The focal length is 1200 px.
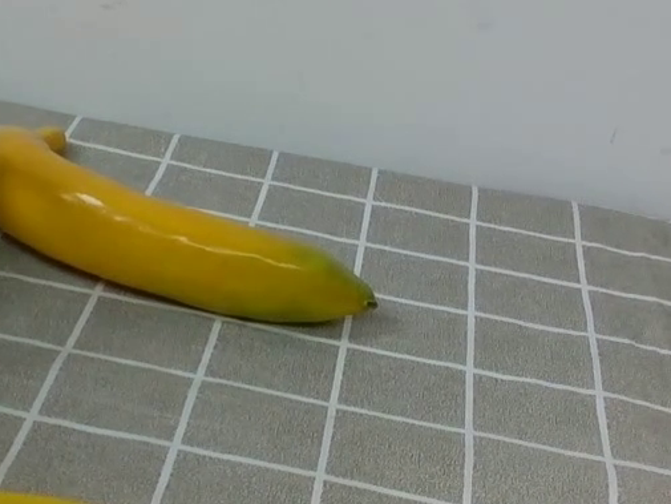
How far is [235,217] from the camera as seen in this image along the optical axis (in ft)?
1.508

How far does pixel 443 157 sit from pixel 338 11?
78 mm

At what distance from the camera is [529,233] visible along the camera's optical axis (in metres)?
0.493

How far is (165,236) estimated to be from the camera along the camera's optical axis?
38.7 cm

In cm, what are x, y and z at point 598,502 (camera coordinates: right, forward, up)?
(7.3, 34.2, -7.0)

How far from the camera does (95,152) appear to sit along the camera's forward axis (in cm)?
49.0

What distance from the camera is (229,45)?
505mm

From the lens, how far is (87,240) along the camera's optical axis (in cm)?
39.3

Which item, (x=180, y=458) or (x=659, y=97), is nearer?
(x=180, y=458)

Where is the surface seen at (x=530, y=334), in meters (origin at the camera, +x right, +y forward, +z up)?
(0.066, 0.419, -0.028)

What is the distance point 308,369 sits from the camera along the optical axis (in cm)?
37.6

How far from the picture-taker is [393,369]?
1.262ft

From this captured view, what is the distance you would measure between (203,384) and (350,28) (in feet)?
0.637

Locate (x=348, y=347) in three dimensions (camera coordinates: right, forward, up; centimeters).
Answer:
(0.4, 39.1, -3.1)

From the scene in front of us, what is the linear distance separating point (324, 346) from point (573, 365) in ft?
0.275

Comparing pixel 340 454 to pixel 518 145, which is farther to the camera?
pixel 518 145

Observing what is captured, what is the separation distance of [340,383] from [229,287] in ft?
0.159

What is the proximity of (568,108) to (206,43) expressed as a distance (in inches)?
5.91

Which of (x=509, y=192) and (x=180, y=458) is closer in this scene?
(x=180, y=458)

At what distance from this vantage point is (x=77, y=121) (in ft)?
1.689

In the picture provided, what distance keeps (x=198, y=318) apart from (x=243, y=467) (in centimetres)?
7.7
